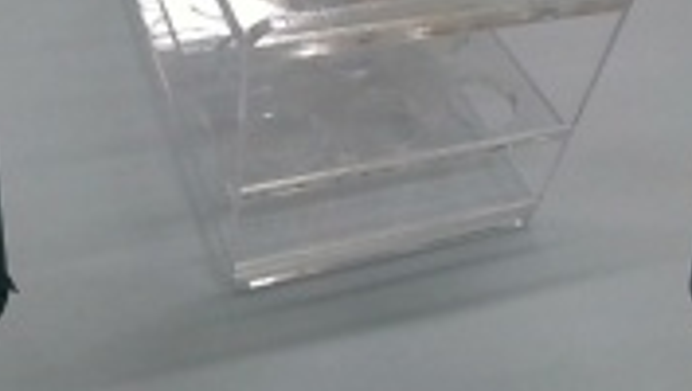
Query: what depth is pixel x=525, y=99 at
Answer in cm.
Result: Estimated at 18.7 cm.
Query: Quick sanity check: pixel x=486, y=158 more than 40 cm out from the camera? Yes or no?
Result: no
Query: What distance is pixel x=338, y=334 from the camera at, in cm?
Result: About 19.1 cm.
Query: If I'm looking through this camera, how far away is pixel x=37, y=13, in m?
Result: Somewhere near 0.248 m.
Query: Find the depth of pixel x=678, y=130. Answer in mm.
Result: Maybe 252 mm.
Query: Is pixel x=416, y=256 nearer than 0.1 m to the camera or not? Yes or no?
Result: no
